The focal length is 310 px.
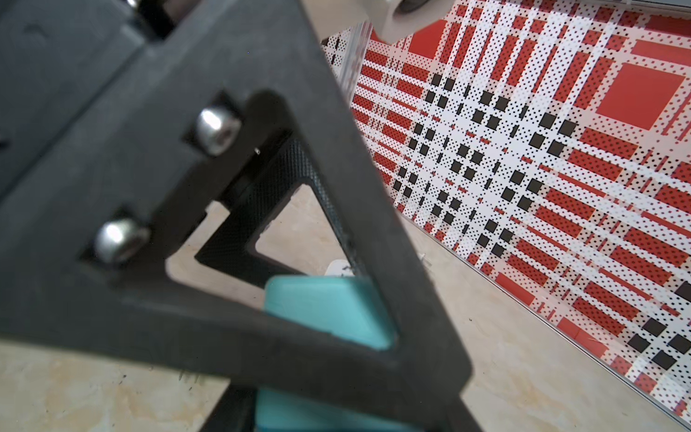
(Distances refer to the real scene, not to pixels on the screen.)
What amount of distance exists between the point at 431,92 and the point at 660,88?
0.343 metres

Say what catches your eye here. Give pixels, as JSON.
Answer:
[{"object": "teal plug", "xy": [325, 310]}]

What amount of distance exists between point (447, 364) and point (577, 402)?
18.74 inches

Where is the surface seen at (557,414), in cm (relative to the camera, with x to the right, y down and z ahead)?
(24.3, 21.2, 39.0)

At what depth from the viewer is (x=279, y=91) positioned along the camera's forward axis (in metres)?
0.049

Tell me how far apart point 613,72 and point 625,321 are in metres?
0.359

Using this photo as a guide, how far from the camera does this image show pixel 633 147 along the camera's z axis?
1.532 ft

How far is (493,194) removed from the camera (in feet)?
2.027

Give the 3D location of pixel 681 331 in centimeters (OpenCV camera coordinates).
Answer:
(47.8, 15.3, 48.0)

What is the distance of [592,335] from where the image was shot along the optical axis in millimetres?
554

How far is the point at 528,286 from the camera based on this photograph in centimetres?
60.8

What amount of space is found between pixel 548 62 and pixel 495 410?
1.610 feet

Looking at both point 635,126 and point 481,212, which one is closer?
point 635,126

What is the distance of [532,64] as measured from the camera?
526 mm

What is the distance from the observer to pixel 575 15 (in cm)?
47.3

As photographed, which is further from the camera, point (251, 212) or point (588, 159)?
point (588, 159)

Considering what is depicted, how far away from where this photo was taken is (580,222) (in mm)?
533

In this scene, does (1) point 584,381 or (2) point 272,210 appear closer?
(2) point 272,210
